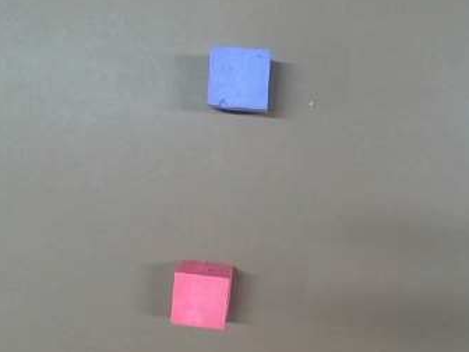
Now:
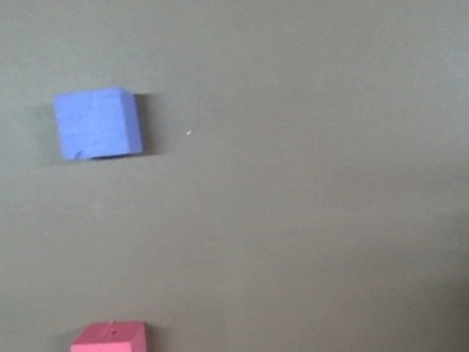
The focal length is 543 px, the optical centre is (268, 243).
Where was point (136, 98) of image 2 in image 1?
[271, 64]
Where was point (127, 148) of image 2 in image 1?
[265, 105]
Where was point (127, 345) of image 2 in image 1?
[226, 282]
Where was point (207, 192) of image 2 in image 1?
[315, 159]
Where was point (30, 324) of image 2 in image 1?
[130, 250]
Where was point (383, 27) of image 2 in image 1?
out of view
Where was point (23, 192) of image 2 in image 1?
[151, 129]
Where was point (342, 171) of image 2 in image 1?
[438, 163]
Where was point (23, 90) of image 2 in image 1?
[172, 38]
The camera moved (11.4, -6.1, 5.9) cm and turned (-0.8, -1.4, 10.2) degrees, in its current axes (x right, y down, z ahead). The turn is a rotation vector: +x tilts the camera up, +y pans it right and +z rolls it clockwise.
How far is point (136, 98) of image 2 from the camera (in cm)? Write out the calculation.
Match in image 1: (271, 64)
Lens distortion: small
Corrected for the turn = (271, 64) rotated by (0.8, 1.4, -10.2) degrees = (252, 57)
Disparity in x = 252 - 136 = 116 px
Pixels from centre = 252 - 268 = -16 px
Depth = (focal length · move right - pixels from centre · move ahead) / disparity = (543 · 11.4 - (-16) · 5.9) / 116 = (6190.2 - (-94.4)) / 116 = 6284.6 / 116 = 54.2 cm
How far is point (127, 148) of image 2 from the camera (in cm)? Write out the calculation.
Match in image 1: (265, 105)
Lens distortion: small
Corrected for the turn = (265, 105) rotated by (0.8, 1.4, -10.2) degrees = (253, 99)
Disparity in x = 253 - 127 = 126 px
Pixels from centre = 253 - 268 = -15 px
Depth = (focal length · move right - pixels from centre · move ahead) / disparity = (543 · 11.4 - (-15) · 5.9) / 126 = (6190.2 - (-88.5)) / 126 = 6278.7 / 126 = 49.8 cm
